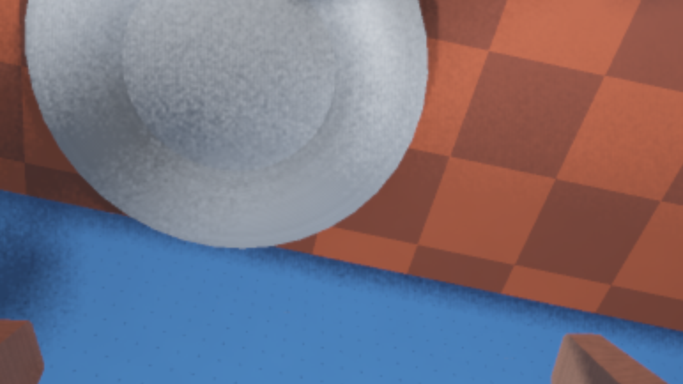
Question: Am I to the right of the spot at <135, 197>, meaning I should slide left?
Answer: yes

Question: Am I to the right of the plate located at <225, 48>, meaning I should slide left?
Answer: yes

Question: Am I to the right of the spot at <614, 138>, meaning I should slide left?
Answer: no

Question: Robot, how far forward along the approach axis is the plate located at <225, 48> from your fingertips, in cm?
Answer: 12.0 cm more.

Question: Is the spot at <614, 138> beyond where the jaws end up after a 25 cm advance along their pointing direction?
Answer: no

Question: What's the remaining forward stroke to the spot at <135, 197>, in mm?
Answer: The spot at <135, 197>: 111 mm.

